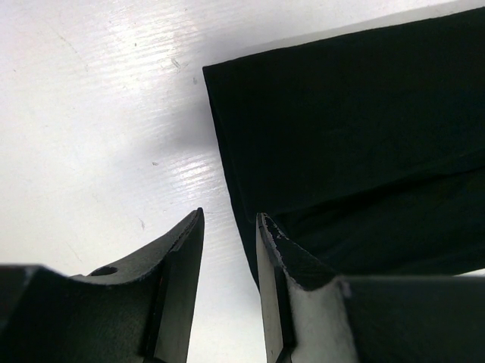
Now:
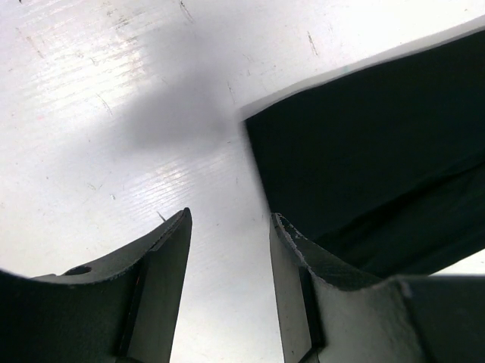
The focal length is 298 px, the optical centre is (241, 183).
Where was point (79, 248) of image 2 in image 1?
[149, 134]
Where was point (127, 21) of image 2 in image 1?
out of view
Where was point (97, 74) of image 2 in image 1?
out of view
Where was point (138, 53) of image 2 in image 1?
out of view
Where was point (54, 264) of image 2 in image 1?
[122, 147]
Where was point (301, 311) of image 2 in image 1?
on the gripper
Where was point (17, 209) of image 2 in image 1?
[99, 74]
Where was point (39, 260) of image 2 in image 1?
[107, 139]
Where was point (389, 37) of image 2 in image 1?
out of view
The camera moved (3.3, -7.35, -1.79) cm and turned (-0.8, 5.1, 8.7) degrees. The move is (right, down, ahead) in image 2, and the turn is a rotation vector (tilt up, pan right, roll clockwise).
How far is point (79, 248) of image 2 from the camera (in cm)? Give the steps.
Match in image 1: (149, 134)
Lens distortion: small
Without the rotation = (149, 134) rotated by (0.8, -5.1, -8.7) degrees = (112, 145)
Shift in y = 145 - 248 = -103 px
Pixels from centre = 145 - 183 = -38 px
Depth = (focal length * move down - pixels from centre * move ahead) / shift = (298 * (-7.35) - (-38) * (-1.79)) / (-103) = (-2190.3 - 68.02) / (-103) = -2258.32 / (-103) = 21.9 cm
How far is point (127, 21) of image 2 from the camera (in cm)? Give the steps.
Match in image 1: out of view, so can't triangulate
Depth ~ 17.1 cm
